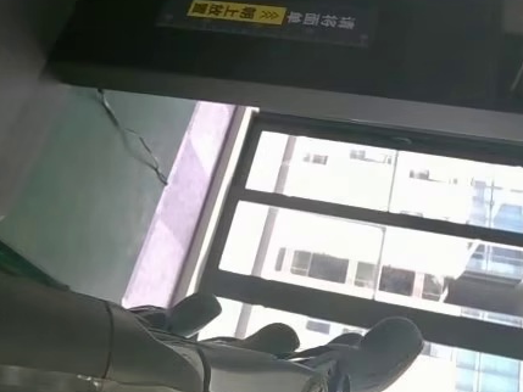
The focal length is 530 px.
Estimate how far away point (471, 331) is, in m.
2.859
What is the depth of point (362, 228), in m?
3.264
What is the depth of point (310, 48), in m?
0.450
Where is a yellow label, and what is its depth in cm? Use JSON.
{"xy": [217, 10], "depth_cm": 48.6}
